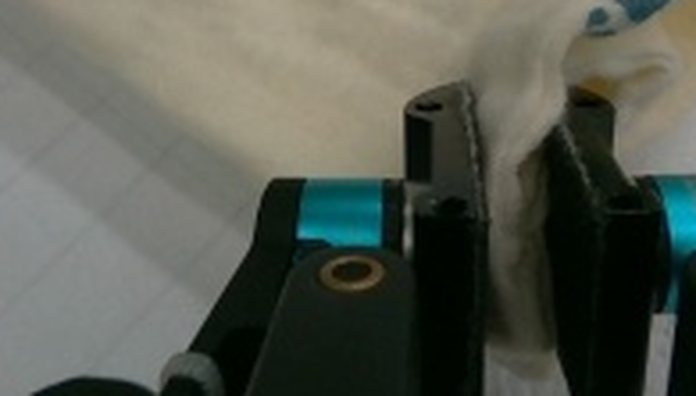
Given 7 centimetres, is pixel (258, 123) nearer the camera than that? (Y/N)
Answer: N
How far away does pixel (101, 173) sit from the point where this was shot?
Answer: 14.1 centimetres
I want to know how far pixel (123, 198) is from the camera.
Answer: 13.8 centimetres
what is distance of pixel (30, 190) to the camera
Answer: 14.2 centimetres
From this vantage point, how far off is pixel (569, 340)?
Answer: 8.5 centimetres
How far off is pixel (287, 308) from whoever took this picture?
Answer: 6.5 centimetres
